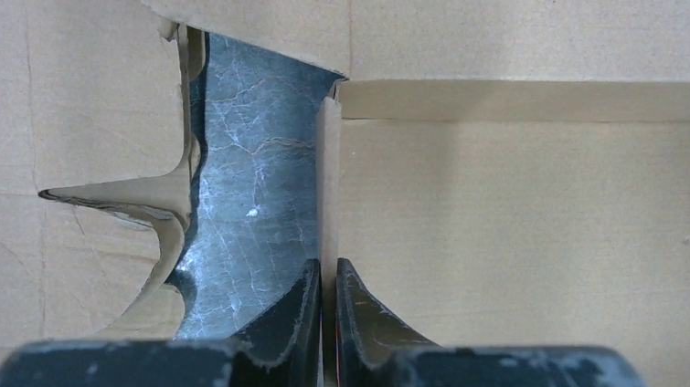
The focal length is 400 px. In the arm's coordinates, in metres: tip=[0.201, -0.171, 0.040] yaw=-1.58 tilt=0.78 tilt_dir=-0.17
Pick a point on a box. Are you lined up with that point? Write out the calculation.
Box: pixel (515, 139)
Spot straight below the gripper: (316, 252)
Error right in the picture: about 0.097 m
Error up in the picture: about 0.052 m
Picture right, in the arm's axes = (cos(yaw), sin(yaw)) = (cos(-1.58), sin(-1.58)) = (-0.009, -1.000)
Picture up, in the arm's axes = (-sin(yaw), cos(yaw)) = (1.000, -0.009)
Move = error right * picture right + error up * picture up = 0.097 * (-0.009, -1.000) + 0.052 * (1.000, -0.009) = (0.051, -0.097) m
New position = tip + move = (0.201, -0.171) + (0.051, -0.097) = (0.252, -0.268) m
Distance to move = sqrt(0.051^2 + (-0.097)^2) = 0.110 m
Lined up (within 0.02 m)? 0.110 >= 0.02, so no
